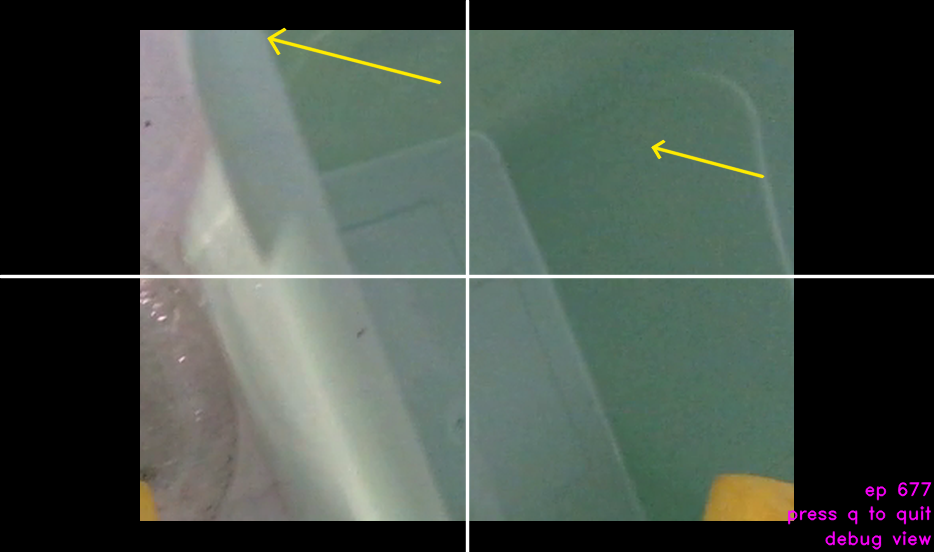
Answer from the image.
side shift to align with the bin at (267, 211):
3 cm to the left
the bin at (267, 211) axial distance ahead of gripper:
4 cm
